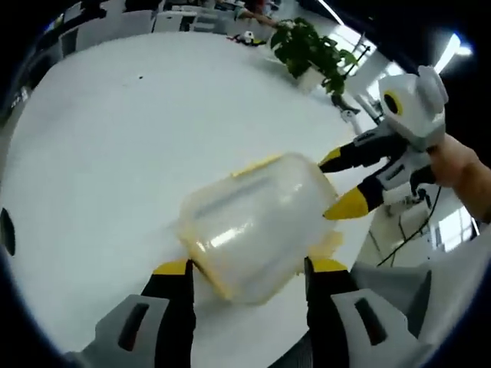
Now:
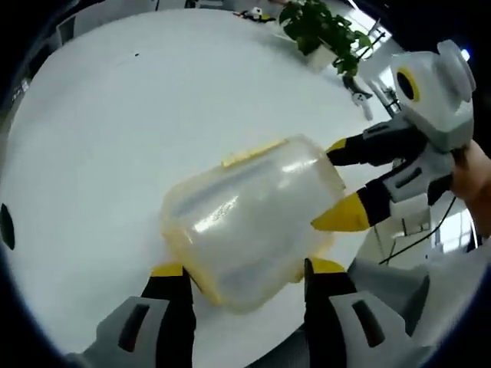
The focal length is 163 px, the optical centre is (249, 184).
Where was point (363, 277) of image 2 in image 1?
[364, 276]
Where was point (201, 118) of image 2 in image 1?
[207, 138]
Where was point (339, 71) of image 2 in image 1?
[327, 91]
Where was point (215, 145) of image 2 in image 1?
[220, 162]
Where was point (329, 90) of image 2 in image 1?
[319, 109]
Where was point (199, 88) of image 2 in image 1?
[203, 111]
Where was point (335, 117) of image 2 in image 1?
[325, 134]
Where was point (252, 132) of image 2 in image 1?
[252, 150]
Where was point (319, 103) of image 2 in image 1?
[310, 123]
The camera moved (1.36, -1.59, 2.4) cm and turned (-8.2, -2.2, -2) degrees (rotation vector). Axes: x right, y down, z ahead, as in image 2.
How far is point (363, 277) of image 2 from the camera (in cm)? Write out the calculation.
Same point in image 1: (364, 276)
Lens distortion: too large to triangulate
Estimated depth ≈ 21.1 cm
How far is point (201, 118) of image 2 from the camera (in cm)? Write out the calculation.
Same point in image 1: (207, 138)
Lens distortion: too large to triangulate
Estimated depth ≈ 21.3 cm
